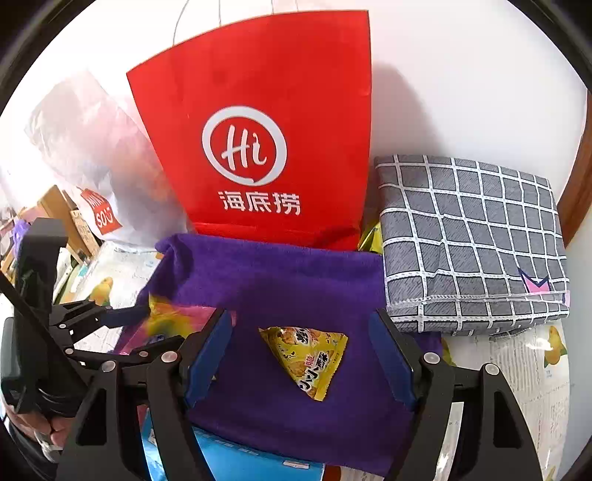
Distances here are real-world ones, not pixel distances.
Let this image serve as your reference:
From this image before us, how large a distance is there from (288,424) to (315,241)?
201 millimetres

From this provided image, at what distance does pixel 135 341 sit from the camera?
0.545ft

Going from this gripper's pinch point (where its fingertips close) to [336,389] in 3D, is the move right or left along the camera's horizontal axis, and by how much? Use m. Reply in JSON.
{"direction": "right", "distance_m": 0.033}

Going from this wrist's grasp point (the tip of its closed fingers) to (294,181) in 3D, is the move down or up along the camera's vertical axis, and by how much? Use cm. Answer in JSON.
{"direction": "up", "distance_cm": 10.3}

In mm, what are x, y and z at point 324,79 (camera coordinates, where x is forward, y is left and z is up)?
(131, -17, 125)

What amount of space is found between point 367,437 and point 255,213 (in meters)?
0.261

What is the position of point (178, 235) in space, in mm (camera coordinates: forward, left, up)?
(294, 175, 24)

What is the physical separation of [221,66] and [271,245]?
199 millimetres

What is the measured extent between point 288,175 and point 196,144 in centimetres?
9.8

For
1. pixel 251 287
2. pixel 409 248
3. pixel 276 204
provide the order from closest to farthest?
pixel 409 248, pixel 276 204, pixel 251 287

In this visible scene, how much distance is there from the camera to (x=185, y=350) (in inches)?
2.94

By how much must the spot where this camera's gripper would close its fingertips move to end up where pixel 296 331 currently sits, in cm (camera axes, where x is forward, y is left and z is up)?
(4.7, 0.4, -2.8)

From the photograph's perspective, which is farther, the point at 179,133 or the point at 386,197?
the point at 386,197

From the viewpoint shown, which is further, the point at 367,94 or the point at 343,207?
the point at 343,207

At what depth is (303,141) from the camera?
17.5 cm

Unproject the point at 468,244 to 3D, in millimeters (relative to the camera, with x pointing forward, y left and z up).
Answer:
(212, -195, 8)

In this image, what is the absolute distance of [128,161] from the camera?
0.709 feet

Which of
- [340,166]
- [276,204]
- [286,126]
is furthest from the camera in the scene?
[276,204]

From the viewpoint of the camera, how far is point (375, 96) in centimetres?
23.3

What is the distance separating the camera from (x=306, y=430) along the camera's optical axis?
0.162 m

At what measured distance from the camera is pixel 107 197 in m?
0.222

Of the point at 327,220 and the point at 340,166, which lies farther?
the point at 327,220

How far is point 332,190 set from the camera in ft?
0.689

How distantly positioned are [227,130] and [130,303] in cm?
28.3

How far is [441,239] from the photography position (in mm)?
220

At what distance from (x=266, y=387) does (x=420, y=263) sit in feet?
0.635

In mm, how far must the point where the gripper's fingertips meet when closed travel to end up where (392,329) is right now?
57
